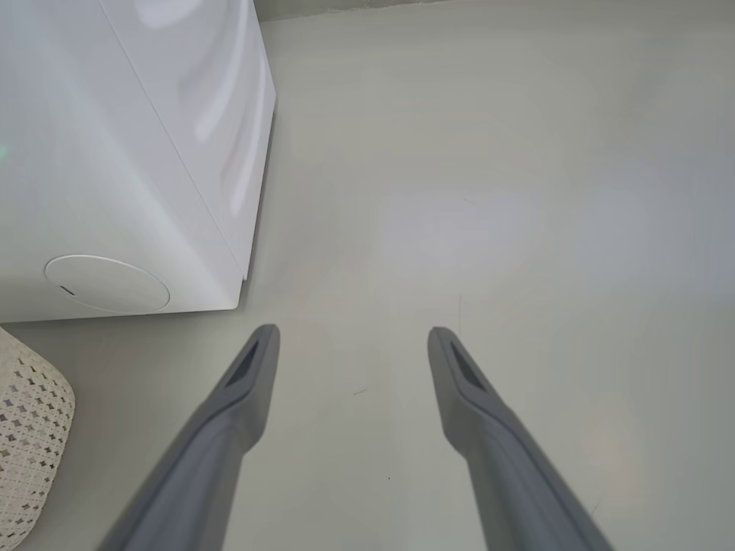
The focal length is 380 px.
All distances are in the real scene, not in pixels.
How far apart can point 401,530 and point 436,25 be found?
2.760ft

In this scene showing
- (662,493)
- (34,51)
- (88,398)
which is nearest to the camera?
(34,51)

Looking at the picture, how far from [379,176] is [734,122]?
0.498 meters

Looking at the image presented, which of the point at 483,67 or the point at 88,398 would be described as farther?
the point at 483,67

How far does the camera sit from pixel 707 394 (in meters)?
0.335

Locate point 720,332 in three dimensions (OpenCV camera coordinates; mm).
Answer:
(329, 53, 365)

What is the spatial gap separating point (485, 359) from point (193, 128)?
12.92 inches

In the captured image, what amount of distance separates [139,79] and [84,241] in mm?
137

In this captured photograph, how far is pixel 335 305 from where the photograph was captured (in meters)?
0.406

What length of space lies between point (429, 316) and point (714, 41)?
74.3 centimetres

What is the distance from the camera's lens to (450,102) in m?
0.603

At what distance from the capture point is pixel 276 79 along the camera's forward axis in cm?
68.1

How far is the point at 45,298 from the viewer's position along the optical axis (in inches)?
13.63

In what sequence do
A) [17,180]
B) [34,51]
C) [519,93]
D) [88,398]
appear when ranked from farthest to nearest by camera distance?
[519,93], [88,398], [17,180], [34,51]

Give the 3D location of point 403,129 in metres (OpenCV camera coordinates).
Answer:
(0.053, -0.219, 0.573)

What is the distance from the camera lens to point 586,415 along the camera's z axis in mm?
332

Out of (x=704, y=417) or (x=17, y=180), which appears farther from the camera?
(x=704, y=417)

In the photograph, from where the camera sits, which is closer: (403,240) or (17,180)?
(17,180)

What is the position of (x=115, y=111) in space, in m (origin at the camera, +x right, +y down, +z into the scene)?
(-0.143, -0.094, 0.203)

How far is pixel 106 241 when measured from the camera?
281 millimetres

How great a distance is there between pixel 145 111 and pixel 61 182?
72mm

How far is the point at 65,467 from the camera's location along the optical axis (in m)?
0.326

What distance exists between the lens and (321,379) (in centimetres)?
36.1
